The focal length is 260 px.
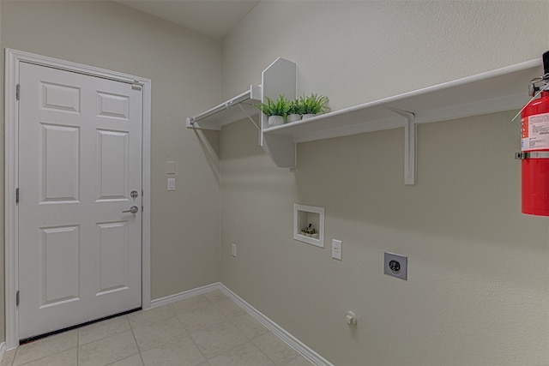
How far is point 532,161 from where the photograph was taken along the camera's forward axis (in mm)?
782

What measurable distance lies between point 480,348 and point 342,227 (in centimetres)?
78

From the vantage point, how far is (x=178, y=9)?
7.66 feet

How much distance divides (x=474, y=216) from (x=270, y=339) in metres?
1.64

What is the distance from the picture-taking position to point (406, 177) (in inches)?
49.9

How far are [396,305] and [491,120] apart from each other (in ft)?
3.09

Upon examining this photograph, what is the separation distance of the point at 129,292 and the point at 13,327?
75 centimetres

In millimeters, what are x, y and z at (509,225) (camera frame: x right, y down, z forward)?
(880, 158, 984)

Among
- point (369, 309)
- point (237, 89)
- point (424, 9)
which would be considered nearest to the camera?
point (424, 9)

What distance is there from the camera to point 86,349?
187cm

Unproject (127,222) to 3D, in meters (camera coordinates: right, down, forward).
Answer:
(-1.32, 0.35, 2.35)

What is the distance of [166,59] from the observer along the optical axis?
2510 mm

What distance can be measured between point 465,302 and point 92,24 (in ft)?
10.1

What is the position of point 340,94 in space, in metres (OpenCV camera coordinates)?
(0.40, -0.53, 1.58)

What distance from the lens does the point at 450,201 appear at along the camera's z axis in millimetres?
1138

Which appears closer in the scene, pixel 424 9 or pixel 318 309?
pixel 424 9

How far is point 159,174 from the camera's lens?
98.3 inches

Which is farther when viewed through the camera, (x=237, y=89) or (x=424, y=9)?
(x=237, y=89)

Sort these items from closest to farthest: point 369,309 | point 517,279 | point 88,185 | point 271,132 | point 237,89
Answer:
point 517,279, point 369,309, point 271,132, point 88,185, point 237,89

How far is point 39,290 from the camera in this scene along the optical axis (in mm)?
1990

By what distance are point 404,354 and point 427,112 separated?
3.83ft

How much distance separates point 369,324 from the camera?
144 centimetres

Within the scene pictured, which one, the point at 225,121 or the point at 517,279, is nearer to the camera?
the point at 517,279
